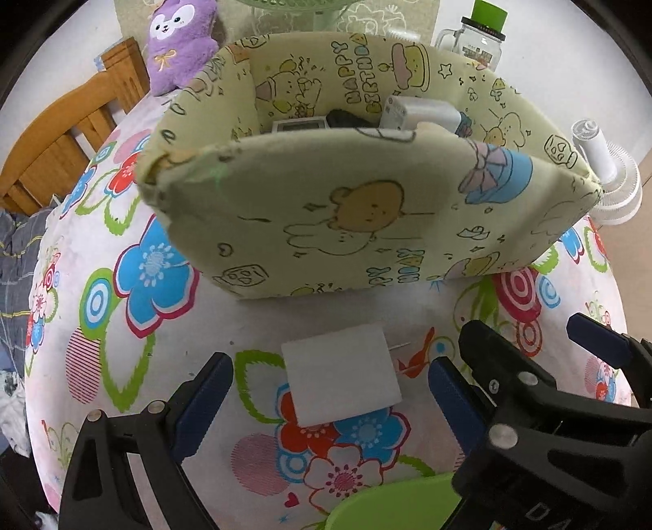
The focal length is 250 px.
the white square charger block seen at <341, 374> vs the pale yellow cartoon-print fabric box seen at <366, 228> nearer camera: The pale yellow cartoon-print fabric box.
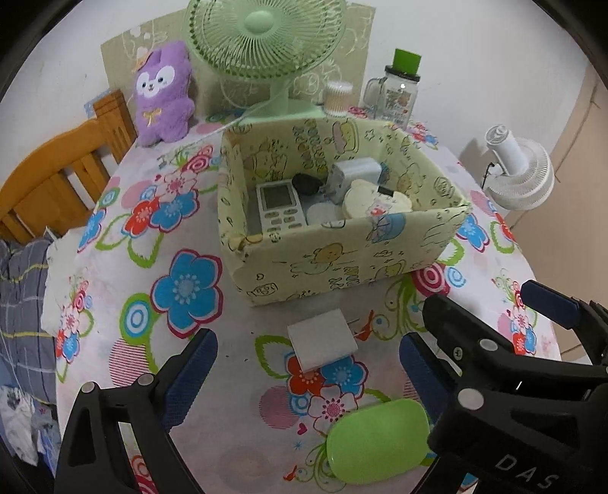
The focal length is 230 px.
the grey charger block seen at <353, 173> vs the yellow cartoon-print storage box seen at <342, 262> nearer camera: The yellow cartoon-print storage box.
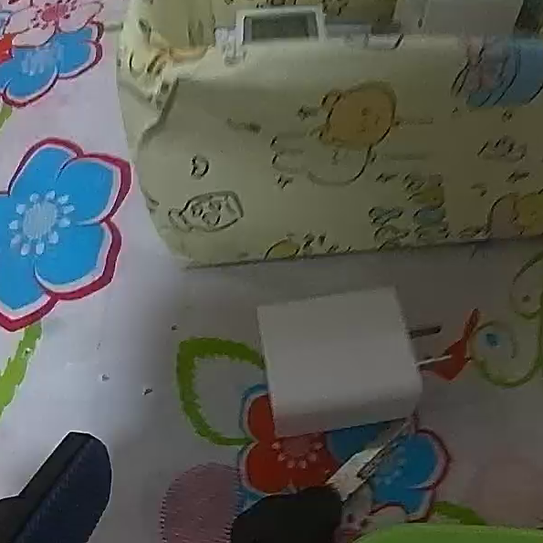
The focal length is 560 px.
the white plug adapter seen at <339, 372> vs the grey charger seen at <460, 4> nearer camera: The white plug adapter.
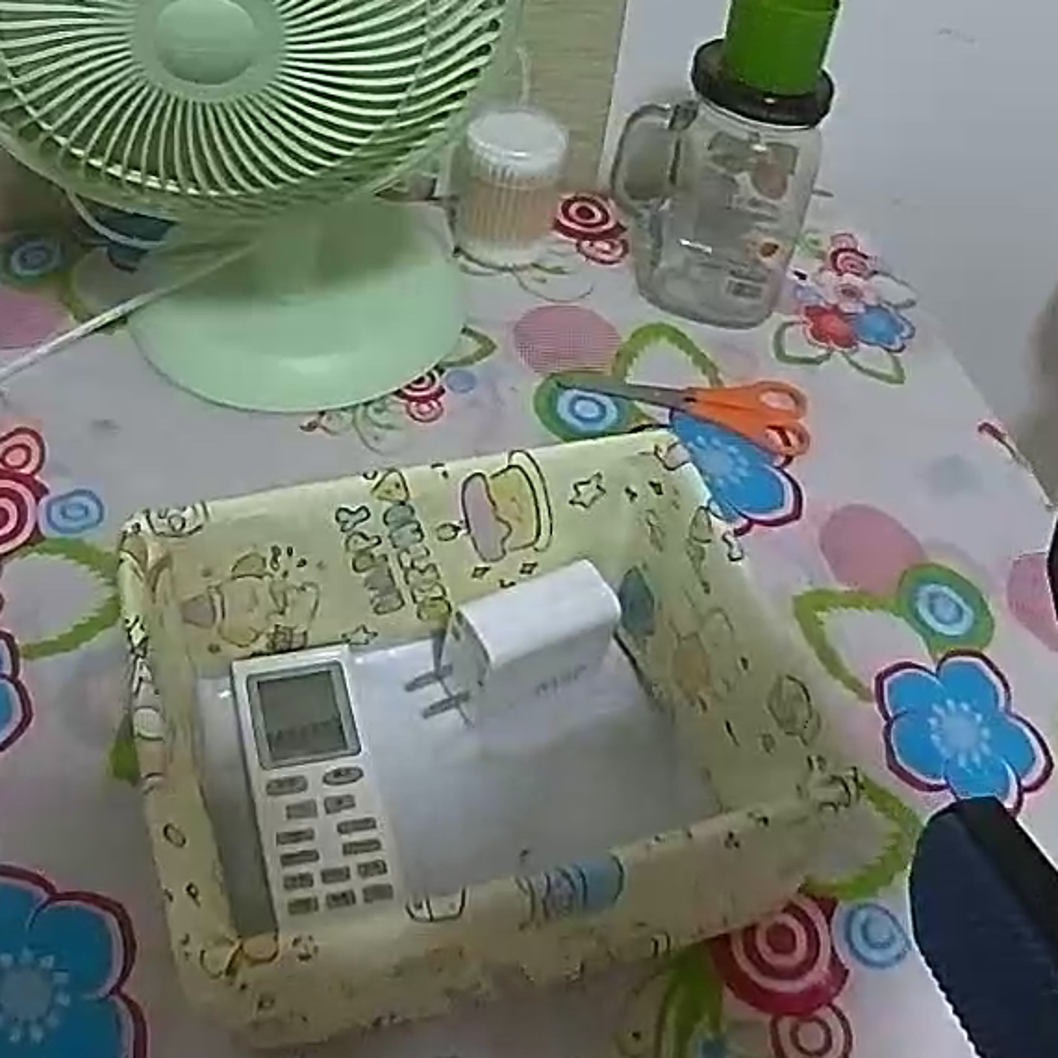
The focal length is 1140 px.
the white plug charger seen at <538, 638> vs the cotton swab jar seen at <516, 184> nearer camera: The white plug charger.
